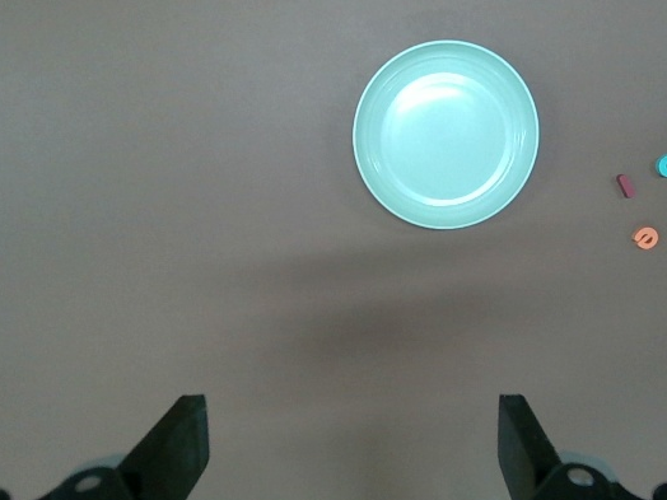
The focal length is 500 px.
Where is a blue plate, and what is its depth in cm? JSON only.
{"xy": [446, 124], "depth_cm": 53.7}
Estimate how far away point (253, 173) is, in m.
0.551
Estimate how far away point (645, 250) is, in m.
0.568
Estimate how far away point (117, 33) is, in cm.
52.5
